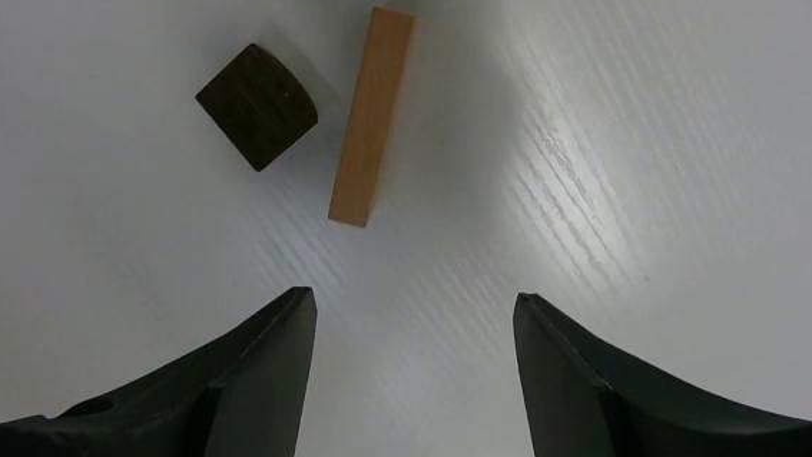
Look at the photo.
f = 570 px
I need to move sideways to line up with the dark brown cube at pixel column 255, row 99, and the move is 5.4 cm left.
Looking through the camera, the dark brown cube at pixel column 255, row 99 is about 19.6 cm away.
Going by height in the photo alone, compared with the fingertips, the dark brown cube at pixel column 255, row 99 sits higher.
